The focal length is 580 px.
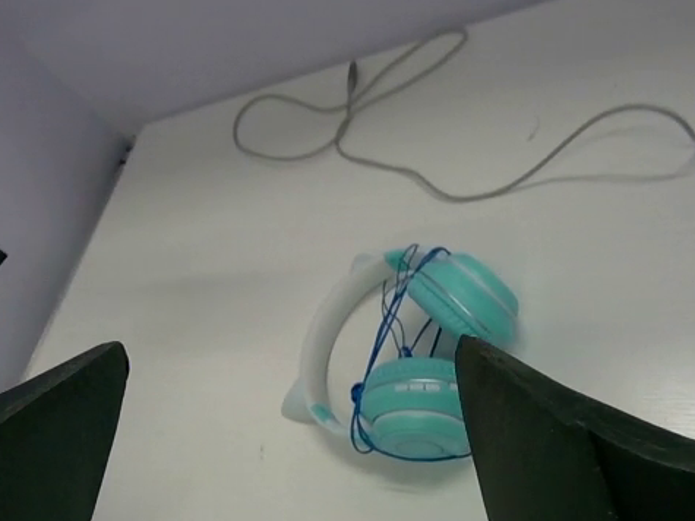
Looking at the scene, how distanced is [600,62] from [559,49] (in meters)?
0.050

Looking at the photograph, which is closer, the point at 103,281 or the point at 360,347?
the point at 360,347

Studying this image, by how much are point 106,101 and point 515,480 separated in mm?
982

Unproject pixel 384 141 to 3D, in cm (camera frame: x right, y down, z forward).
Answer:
(3.9, -13.1, 64.8)

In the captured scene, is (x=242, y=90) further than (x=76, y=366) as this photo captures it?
Yes

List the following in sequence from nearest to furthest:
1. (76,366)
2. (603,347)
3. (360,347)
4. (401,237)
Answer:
(76,366)
(603,347)
(360,347)
(401,237)

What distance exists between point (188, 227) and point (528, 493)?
0.686 meters

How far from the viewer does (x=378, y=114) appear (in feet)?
2.219

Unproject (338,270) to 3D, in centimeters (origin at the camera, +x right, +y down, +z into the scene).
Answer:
(-1.0, 1.0, 58.0)

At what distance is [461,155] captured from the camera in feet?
1.908

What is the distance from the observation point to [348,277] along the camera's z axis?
56.8 cm

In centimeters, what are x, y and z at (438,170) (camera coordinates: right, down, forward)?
(8.9, -8.9, 58.6)

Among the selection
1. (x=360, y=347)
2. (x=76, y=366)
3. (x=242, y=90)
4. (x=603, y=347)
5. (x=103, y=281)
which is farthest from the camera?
(x=242, y=90)

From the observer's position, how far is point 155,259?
2.423 feet

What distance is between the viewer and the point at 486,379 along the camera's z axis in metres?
0.129

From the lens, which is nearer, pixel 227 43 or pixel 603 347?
pixel 603 347

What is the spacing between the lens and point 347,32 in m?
0.734

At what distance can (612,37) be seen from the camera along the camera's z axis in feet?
1.869

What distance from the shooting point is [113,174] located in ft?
3.225

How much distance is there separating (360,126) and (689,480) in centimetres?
64.3

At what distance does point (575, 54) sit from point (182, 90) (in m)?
0.565

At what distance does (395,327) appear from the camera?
1.682ft

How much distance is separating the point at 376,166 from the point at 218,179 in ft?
0.795
